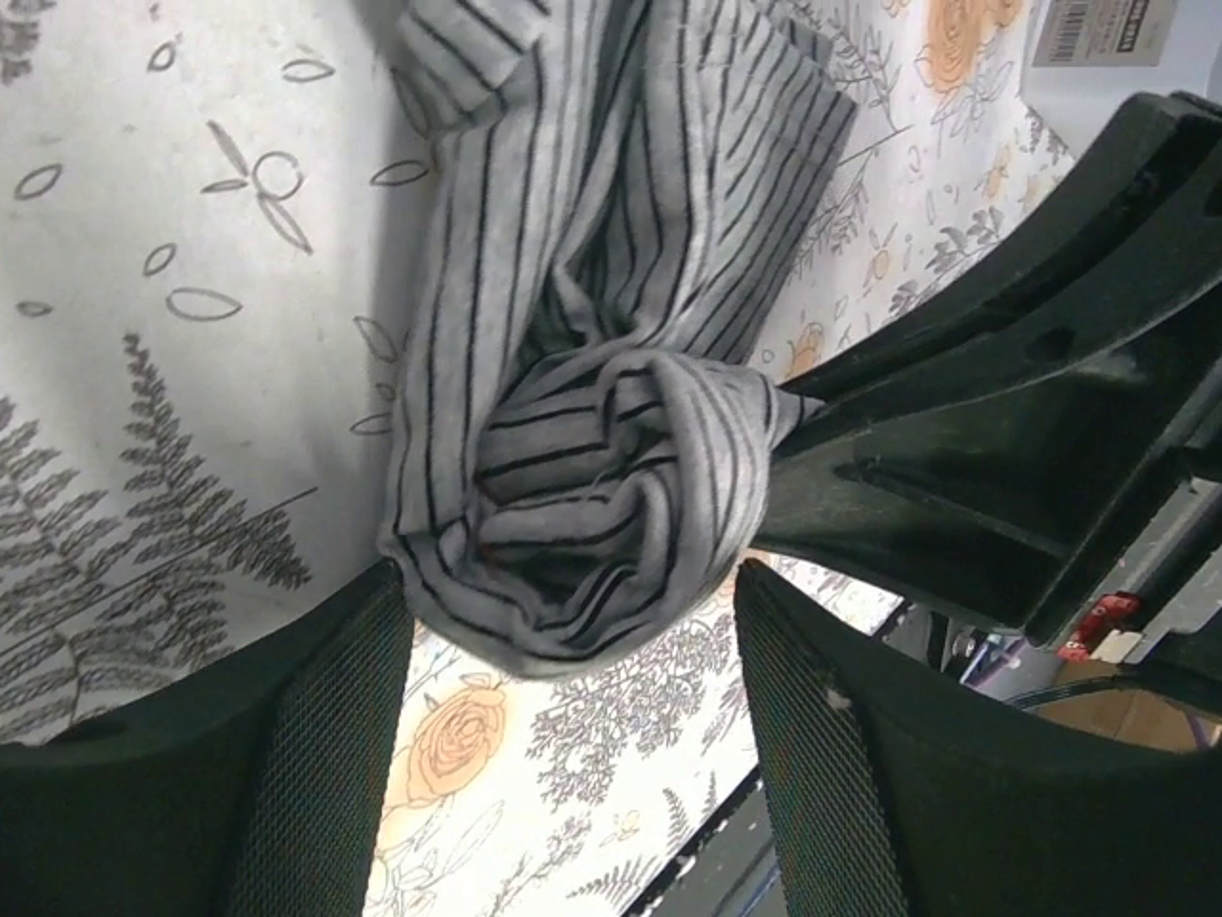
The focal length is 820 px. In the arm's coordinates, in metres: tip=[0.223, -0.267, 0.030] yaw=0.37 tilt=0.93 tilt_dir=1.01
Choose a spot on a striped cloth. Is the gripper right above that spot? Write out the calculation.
Striped cloth: at (642, 119)
Going straight down, the gripper lands at: (576, 570)
Gap right in the picture ≈ 0.029 m
Gap up in the picture ≈ 0.077 m
Picture right, in the arm's axes = (cos(yaw), sin(yaw)) = (cos(0.37), sin(0.37)) = (0.932, 0.362)
Picture up, in the arm's axes = (-sin(yaw), cos(yaw)) = (-0.362, 0.932)
Move = gap right × picture right + gap up × picture up = 0.029 × (0.932, 0.362) + 0.077 × (-0.362, 0.932) = (-0.001, 0.082) m
Target = tip + move = (0.223, -0.267) + (-0.001, 0.082) = (0.222, -0.185) m
Length of the move = √((-0.001)² + 0.082²) = 0.082 m
Lined up (within 0.02 m)? 0.082 ≥ 0.02, so no
